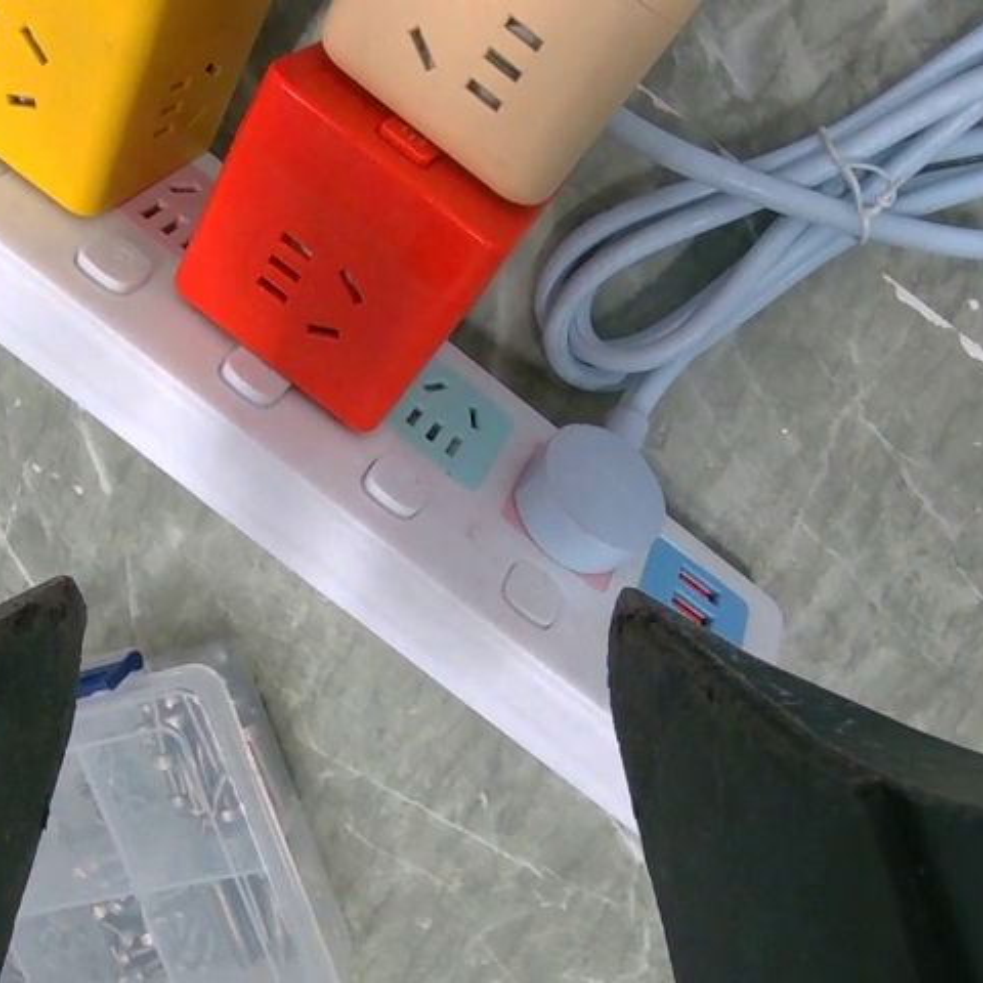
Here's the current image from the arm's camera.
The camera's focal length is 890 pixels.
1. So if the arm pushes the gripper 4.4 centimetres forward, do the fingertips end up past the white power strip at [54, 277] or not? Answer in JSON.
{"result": false}
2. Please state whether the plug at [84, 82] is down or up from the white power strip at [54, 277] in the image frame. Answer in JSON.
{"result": "up"}
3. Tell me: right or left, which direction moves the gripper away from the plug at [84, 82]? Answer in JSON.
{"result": "right"}
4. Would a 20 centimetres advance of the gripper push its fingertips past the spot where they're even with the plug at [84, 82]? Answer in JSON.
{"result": true}
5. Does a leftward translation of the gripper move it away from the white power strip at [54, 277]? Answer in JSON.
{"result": false}
